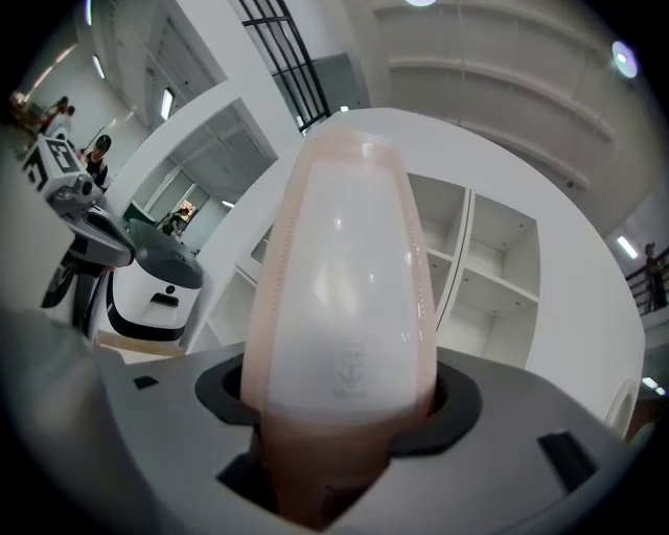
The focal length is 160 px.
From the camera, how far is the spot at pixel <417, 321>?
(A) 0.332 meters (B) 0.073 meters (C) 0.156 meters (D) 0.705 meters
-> B
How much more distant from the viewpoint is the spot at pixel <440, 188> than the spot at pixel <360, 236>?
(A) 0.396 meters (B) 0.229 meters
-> A
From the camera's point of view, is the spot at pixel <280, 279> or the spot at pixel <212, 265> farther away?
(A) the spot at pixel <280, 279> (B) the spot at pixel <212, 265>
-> B
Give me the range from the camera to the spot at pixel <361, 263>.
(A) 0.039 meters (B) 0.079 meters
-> B
